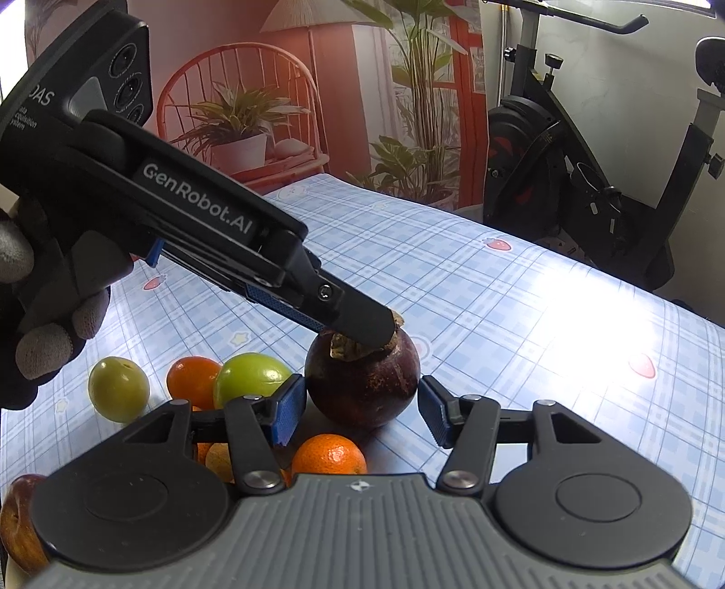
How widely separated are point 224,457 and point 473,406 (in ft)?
0.386

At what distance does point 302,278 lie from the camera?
112 mm

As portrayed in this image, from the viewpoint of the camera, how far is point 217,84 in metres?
0.645

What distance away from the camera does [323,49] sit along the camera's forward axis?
0.673 m

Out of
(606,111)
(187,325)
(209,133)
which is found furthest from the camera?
(606,111)

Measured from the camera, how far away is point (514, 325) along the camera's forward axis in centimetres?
22.6

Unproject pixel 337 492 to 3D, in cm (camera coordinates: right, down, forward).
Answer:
(-0.4, 3.4, 5.3)

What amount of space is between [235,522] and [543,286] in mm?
279

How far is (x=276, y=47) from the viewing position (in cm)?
63.7

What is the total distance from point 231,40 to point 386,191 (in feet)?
2.003

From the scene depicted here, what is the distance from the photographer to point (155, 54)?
1.764 feet

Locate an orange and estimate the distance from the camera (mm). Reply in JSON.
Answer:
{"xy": [329, 456], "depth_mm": 136}

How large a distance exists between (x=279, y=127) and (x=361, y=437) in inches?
31.74

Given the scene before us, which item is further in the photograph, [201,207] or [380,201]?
[380,201]

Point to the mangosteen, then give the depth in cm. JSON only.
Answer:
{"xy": [363, 385], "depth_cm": 13.3}

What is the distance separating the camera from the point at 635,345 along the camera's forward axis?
0.187 m

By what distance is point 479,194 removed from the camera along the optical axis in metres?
1.064

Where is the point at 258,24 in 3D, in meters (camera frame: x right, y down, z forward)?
(-0.244, -0.659, 0.584)

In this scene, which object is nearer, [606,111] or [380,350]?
[380,350]

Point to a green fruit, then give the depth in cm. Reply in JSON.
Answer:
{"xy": [249, 378], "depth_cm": 16.3}
